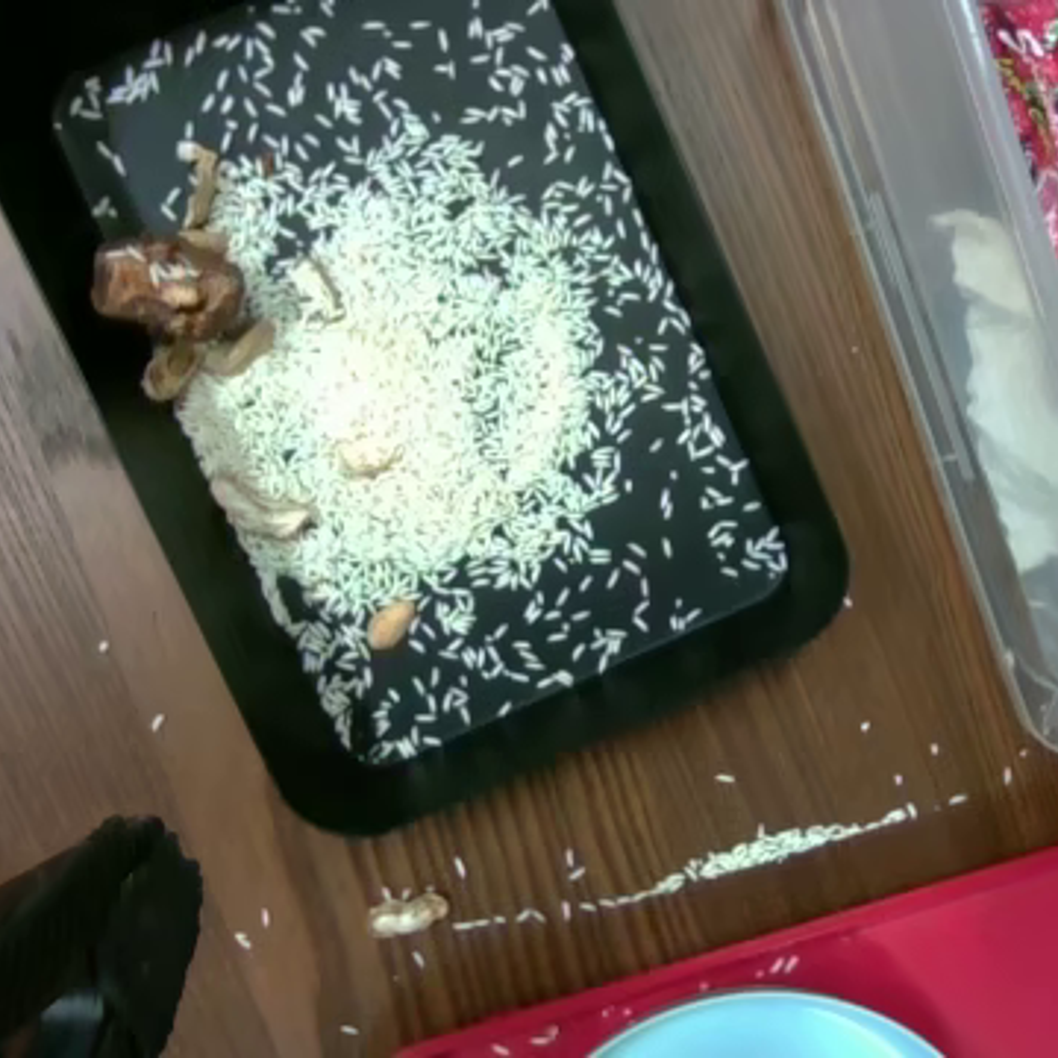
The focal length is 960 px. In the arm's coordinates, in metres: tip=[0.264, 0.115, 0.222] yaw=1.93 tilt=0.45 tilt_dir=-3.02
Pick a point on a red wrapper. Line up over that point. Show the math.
Red wrapper: pixel (1044, 72)
Spot straight below the gripper: (572, 615)
Offset right in the image: about 0.155 m
Offset up in the image: about 0.182 m
Image right, in the arm's axes = (cos(yaw), sin(yaw)) = (cos(1.93), sin(1.93)) = (-0.352, 0.936)
Image up, in the arm's axes = (-sin(yaw), cos(yaw)) = (-0.936, -0.352)
Move = offset right * image right + offset up * image up = 0.155 * (-0.352, 0.936) + 0.182 * (-0.936, -0.352) = (-0.225, 0.081) m
Goal = tip + move = (0.264, 0.115) + (-0.225, 0.081) = (0.039, 0.196) m
Distance to move = sqrt((-0.225)^2 + 0.081^2) = 0.239 m
Lined up to begin with (within 0.02 m)? 0.239 >= 0.02, so no
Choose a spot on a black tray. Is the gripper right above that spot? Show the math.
Black tray: pixel (19, 45)
Spot straight below the gripper: (572, 615)
Offset right in the image: about -0.177 m
Offset up in the image: about 0.183 m
Image right, in the arm's axes = (cos(yaw), sin(yaw)) = (cos(1.93), sin(1.93)) = (-0.352, 0.936)
Image up, in the arm's axes = (-sin(yaw), cos(yaw)) = (-0.936, -0.352)
Move = offset right * image right + offset up * image up = -0.177 * (-0.352, 0.936) + 0.183 * (-0.936, -0.352) = (-0.109, -0.230) m
Goal = tip + move = (0.264, 0.115) + (-0.109, -0.230) = (0.155, -0.115) m
Distance to move = sqrt((-0.109)^2 + (-0.230)^2) = 0.255 m
Lined up (within 0.02 m)? 0.255 >= 0.02, so no
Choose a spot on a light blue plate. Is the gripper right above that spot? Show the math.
Light blue plate: pixel (739, 1012)
Spot straight below the gripper: (572, 615)
Offset right in the image: about 0.059 m
Offset up in the image: about -0.142 m
Image right, in the arm's axes = (cos(yaw), sin(yaw)) = (cos(1.93), sin(1.93)) = (-0.352, 0.936)
Image up, in the arm's axes = (-sin(yaw), cos(yaw)) = (-0.936, -0.352)
Move = offset right * image right + offset up * image up = 0.059 * (-0.352, 0.936) + (-0.142) * (-0.936, -0.352) = (0.112, 0.105) m
Goal = tip + move = (0.264, 0.115) + (0.112, 0.105) = (0.376, 0.220) m
Distance to move = sqrt(0.112^2 + 0.105^2) = 0.154 m
Lined up (within 0.02 m)? 0.154 >= 0.02, so no
